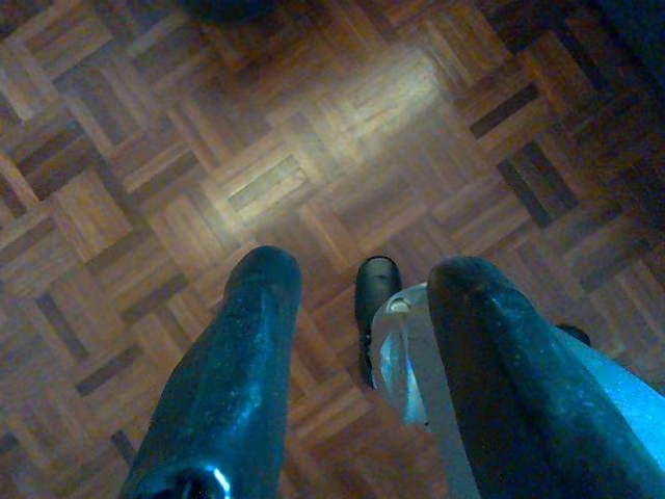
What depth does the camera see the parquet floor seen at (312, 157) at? Estimated at 660 millimeters.
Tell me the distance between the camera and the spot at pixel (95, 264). Somewhere near 671 millimeters.
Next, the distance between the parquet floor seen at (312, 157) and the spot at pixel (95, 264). That's roughly 389 millimeters.
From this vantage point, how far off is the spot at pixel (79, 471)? About 672 millimeters from the camera.
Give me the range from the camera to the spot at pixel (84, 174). Looks like 671 millimeters.
